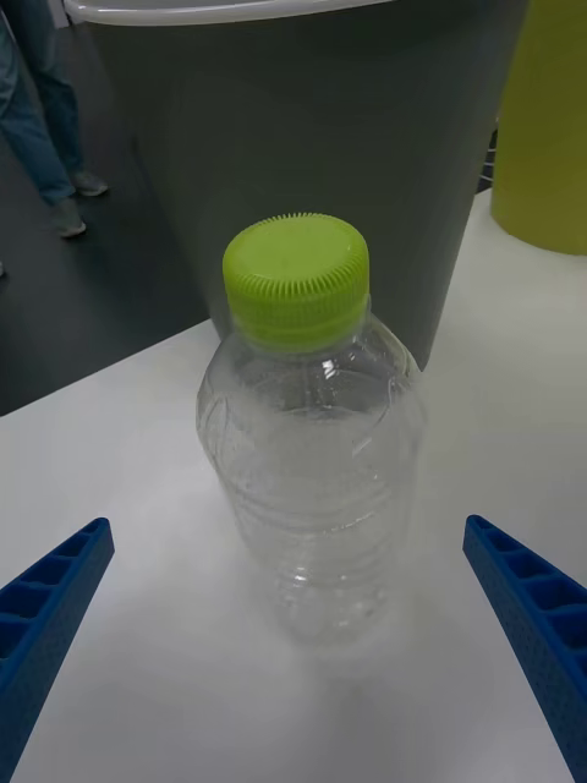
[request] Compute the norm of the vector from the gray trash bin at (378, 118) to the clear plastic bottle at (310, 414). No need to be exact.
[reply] Roughly 0.13 meters
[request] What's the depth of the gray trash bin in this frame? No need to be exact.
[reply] Roughly 0.18 meters
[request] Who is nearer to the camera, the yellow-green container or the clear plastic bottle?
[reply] The clear plastic bottle
